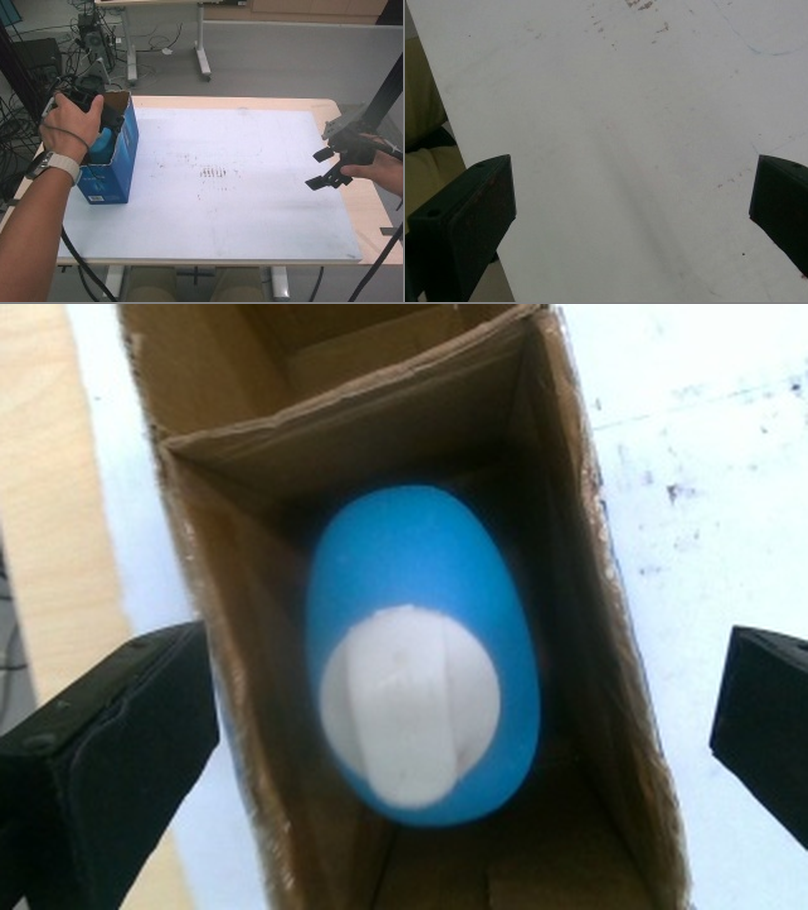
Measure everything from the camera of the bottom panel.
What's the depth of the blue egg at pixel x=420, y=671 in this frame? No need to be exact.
0.09 metres
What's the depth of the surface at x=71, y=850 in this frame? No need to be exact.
0.06 metres
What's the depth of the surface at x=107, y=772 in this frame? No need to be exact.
0.07 metres
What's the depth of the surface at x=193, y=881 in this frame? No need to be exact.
0.32 metres
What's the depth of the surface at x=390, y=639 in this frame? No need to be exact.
0.09 metres
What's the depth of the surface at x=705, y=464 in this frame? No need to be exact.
0.27 metres
